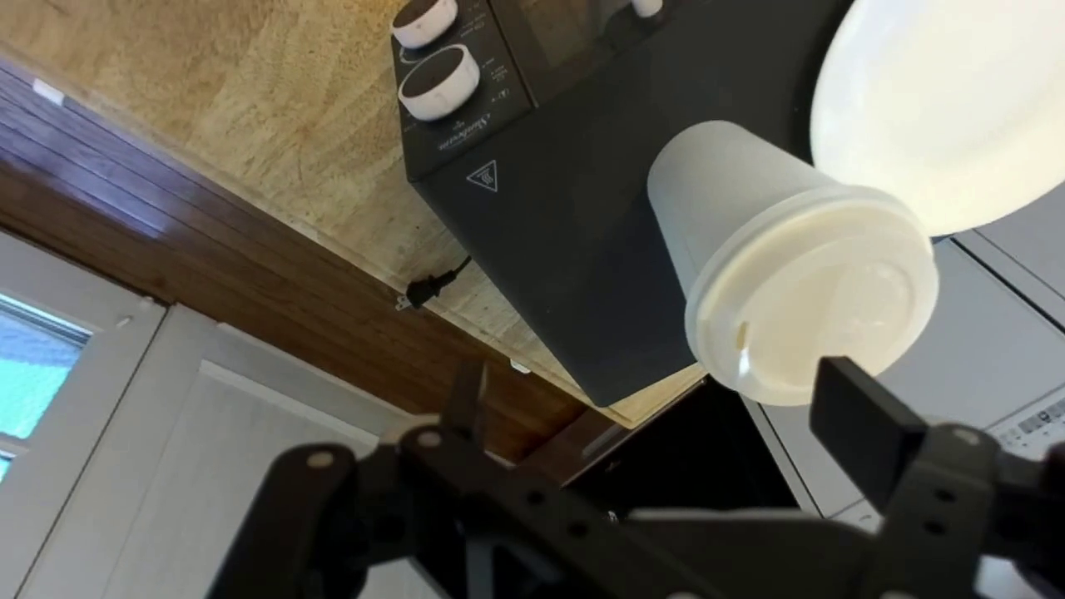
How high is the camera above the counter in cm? roughly 46.2 cm
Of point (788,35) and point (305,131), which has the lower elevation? point (305,131)
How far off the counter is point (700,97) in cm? roughly 20.4 cm
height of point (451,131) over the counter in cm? roughly 17.9 cm
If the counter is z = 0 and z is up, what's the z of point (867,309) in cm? roughly 31.7 cm
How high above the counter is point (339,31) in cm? roughly 0.0 cm
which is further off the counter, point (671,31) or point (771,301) point (771,301)
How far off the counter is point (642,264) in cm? roughly 20.2 cm
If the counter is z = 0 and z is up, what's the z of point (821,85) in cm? roughly 21.5 cm
